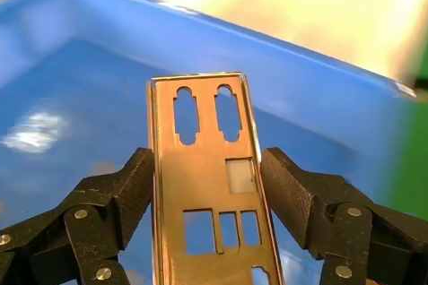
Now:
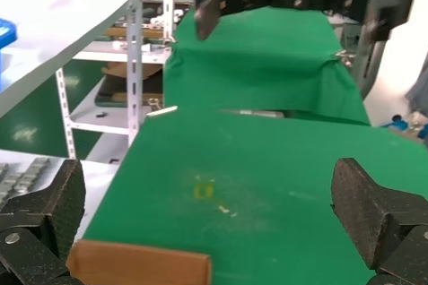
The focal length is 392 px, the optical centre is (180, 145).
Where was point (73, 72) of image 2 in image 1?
hidden
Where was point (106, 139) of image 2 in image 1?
hidden
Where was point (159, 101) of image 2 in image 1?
hidden
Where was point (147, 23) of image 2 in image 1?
out of view
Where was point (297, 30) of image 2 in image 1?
out of view
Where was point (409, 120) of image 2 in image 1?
out of view
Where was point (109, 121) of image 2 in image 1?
hidden
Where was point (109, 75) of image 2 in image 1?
hidden
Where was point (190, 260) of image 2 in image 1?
out of view
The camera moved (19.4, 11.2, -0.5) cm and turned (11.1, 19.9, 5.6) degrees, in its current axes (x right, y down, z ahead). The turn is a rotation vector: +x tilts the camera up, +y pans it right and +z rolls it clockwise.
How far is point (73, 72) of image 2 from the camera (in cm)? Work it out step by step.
Same point in image 1: hidden, so can't triangulate
Depth ≈ 287.9 cm
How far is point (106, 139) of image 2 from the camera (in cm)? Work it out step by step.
Same point in image 1: hidden, so can't triangulate
Depth ≈ 208.1 cm
